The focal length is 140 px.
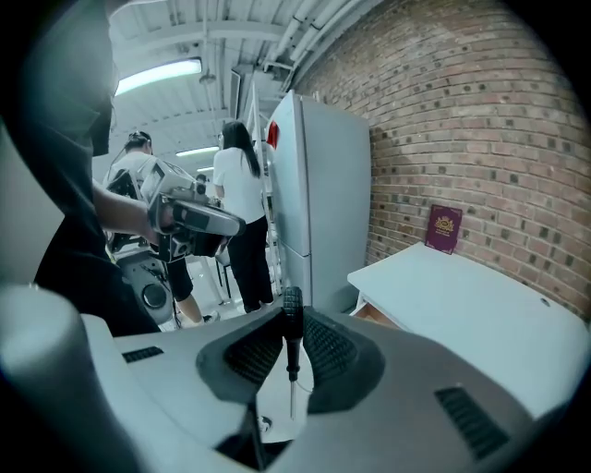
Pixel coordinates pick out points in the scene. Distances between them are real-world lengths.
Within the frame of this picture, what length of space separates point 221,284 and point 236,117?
2.894 m

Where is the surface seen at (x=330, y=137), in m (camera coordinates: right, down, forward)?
(0.180, -0.514, 0.620)

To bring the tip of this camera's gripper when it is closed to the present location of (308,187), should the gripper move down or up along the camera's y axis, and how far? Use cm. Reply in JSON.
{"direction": "up", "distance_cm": 29.1}

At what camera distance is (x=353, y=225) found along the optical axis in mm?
855

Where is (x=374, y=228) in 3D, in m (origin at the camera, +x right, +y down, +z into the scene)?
(0.585, -0.061, 0.950)

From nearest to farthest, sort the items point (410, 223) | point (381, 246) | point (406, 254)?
point (406, 254) < point (410, 223) < point (381, 246)

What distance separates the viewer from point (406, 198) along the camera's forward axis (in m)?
0.681

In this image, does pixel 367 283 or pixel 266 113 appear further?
pixel 266 113

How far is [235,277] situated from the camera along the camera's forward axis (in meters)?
1.066

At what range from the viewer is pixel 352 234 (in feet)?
2.864

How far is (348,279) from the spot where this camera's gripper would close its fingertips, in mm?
405

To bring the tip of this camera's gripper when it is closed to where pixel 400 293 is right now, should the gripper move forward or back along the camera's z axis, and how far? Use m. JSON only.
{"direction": "forward", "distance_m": 0.245}

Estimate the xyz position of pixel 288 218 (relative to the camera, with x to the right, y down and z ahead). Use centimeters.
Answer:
(-4.0, -11.1, 83.1)

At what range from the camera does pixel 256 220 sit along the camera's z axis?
97.2 cm

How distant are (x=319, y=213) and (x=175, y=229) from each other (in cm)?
63.7

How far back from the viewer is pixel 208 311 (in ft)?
3.970

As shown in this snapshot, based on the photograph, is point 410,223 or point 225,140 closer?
point 410,223

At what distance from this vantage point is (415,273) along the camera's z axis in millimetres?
418

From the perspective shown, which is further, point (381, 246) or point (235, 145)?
point (381, 246)

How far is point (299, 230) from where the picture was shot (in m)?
0.729

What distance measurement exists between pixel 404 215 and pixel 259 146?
112.9 cm

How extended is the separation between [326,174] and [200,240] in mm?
651

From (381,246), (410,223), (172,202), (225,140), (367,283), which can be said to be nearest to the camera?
(172,202)

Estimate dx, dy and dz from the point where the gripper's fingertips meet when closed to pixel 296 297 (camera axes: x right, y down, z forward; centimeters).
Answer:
(0.8, -0.3, 0.5)

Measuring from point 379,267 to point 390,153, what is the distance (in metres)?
0.720

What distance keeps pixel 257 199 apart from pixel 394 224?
37.23 inches

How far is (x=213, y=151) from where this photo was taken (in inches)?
132.02
